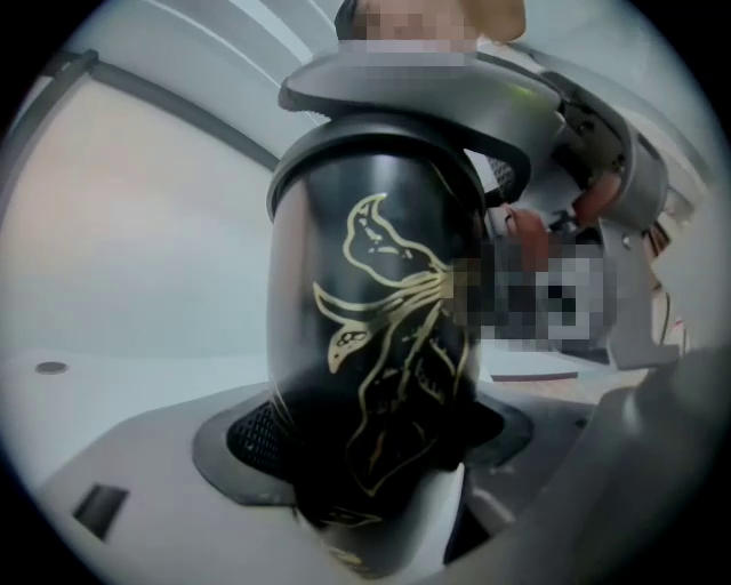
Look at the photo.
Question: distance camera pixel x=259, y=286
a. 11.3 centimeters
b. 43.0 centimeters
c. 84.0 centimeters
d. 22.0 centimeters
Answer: c.

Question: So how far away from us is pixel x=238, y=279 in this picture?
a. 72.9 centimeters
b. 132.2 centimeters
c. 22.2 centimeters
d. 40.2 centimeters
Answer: a.

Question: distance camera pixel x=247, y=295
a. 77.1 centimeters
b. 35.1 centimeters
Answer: a.

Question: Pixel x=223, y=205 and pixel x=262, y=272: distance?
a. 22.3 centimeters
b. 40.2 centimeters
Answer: b.

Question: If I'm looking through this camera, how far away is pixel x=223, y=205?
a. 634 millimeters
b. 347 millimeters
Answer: a.

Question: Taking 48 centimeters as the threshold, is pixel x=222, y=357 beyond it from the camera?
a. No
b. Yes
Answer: b.

